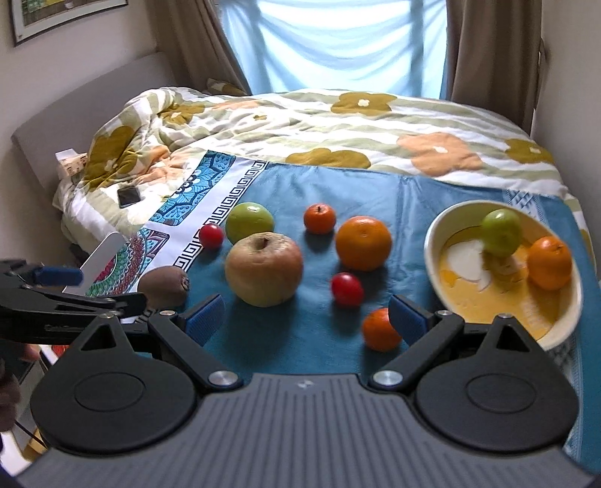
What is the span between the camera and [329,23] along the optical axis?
1.236m

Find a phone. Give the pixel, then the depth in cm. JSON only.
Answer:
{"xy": [129, 196], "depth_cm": 81.6}

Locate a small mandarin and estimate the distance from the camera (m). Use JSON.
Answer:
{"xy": [379, 330], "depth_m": 0.208}

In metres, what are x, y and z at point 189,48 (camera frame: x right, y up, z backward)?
(-0.726, 1.169, -1.398)

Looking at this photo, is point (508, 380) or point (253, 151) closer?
point (508, 380)

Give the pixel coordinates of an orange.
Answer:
[550, 263]

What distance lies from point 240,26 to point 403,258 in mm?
1730

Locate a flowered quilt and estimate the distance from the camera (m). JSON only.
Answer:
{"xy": [338, 124], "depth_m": 0.995}

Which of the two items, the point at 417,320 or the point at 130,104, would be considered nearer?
the point at 417,320

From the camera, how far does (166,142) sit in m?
1.024

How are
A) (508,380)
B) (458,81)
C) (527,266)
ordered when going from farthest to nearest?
(458,81)
(527,266)
(508,380)

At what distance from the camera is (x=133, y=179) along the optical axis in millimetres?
895

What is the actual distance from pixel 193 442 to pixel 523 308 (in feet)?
1.010

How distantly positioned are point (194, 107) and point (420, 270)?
52.33 inches

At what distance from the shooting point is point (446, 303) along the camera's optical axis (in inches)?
8.19

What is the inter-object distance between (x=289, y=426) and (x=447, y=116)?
119.7cm

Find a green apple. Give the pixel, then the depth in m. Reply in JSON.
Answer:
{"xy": [502, 232], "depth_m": 0.244}

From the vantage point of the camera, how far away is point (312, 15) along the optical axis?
1224mm

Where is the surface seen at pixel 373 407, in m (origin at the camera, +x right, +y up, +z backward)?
(0.014, -0.036, -0.047)

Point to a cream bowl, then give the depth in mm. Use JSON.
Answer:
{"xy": [451, 233], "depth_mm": 293}

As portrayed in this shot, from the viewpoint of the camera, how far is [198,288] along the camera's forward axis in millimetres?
292

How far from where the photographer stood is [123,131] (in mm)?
877

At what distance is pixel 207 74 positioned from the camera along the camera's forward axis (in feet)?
5.140
